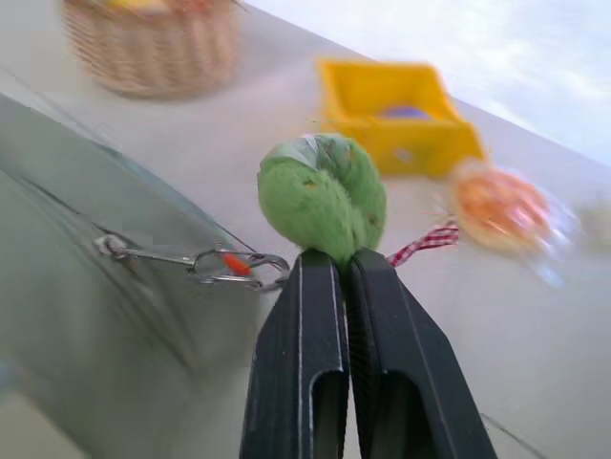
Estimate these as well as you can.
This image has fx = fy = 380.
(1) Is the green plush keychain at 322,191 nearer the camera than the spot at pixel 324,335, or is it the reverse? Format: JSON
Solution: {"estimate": "spot at pixel 324,335"}
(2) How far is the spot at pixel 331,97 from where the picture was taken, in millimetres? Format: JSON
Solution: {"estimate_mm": 381}
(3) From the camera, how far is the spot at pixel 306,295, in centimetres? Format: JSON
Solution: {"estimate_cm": 7.0}
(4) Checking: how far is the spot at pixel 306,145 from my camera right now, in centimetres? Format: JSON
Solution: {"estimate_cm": 10.7}
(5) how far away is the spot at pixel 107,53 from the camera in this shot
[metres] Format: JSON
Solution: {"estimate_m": 0.413}
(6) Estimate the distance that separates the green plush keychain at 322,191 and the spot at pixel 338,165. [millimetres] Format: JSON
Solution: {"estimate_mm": 15}
